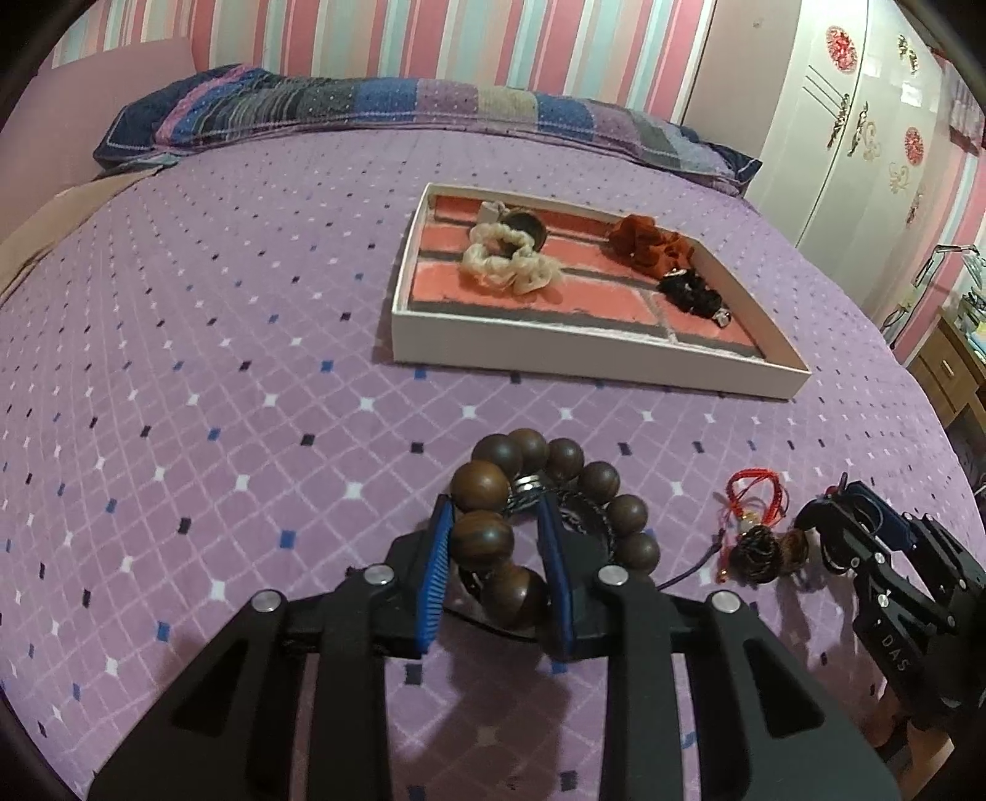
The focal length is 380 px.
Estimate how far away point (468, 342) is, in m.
0.200
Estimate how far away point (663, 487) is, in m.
0.179
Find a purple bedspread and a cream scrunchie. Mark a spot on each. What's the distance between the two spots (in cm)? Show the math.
Purple bedspread: at (207, 326), depth ≈ 20.5 cm
Cream scrunchie: at (529, 271), depth ≈ 26.1 cm
Difference in the image plane ≈ 22.8 cm
Depth difference = 26.1 − 20.5 = 5.6 cm
Straight-line distance = √(difference in the image plane² + depth difference²) = √(22.8² + 5.6²) = 23.5 cm
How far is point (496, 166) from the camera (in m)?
0.545
